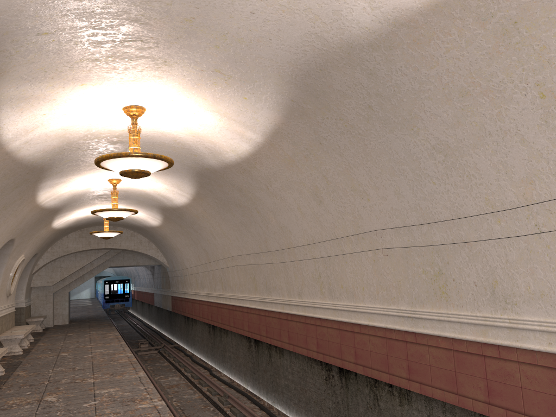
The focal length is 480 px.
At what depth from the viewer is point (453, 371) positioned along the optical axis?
4911 millimetres

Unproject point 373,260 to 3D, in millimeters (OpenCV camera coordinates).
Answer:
(1218, 659, 6118)

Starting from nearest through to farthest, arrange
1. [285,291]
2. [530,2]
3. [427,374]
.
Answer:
[530,2] → [427,374] → [285,291]

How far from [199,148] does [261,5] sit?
13.5 ft

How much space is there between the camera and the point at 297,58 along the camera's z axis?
4.60 m

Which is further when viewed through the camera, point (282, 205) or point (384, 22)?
point (282, 205)

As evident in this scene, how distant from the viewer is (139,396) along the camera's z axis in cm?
725

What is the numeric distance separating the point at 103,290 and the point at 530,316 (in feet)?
120

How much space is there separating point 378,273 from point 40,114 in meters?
4.55

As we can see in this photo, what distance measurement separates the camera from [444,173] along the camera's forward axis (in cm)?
450

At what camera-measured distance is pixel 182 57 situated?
501cm

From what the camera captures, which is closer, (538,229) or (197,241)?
(538,229)

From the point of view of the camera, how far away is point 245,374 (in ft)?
38.3

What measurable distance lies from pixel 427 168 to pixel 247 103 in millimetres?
2327

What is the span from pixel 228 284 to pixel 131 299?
1077 inches

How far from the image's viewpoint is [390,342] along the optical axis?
5.93 metres

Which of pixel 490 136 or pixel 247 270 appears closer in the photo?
pixel 490 136

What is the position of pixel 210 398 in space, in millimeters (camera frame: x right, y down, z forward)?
(-1544, 4369, 11086)

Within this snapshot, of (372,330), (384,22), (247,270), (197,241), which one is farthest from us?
(197,241)

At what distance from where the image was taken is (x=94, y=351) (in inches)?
480

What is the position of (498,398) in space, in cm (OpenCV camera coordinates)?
(200, 173, 438)

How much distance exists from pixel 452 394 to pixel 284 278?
14.4 feet

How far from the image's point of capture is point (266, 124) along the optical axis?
20.1 feet
